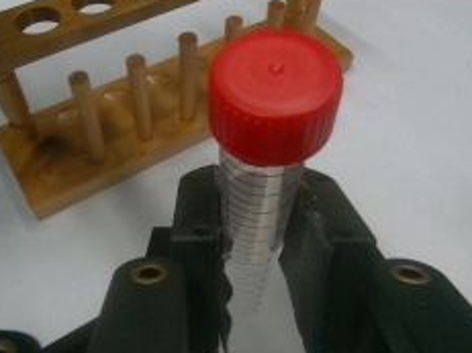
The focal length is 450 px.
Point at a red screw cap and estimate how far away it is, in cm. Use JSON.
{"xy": [274, 84], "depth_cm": 5.4}
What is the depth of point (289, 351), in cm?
20.6
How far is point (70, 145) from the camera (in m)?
0.26
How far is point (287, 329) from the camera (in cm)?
21.3
